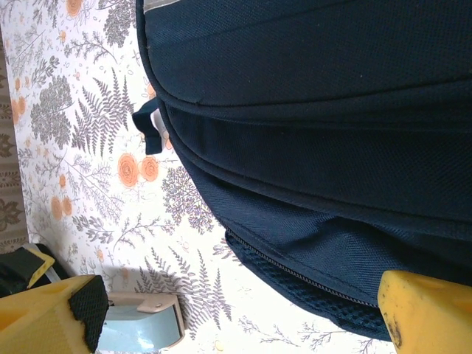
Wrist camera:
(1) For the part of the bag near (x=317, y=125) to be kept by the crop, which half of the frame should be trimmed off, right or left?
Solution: Left.
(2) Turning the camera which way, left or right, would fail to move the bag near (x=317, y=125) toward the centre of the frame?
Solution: Left.
